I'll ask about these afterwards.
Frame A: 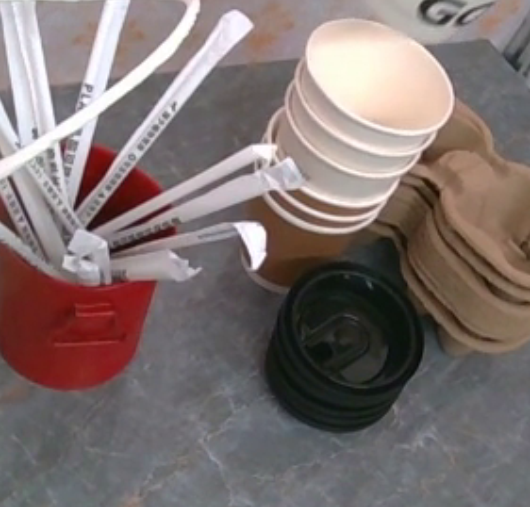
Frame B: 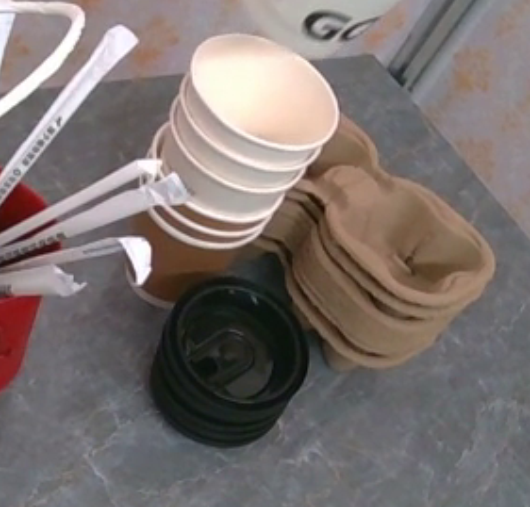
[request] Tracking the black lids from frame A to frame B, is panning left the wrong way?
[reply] No
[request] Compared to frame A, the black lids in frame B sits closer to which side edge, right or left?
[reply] Left
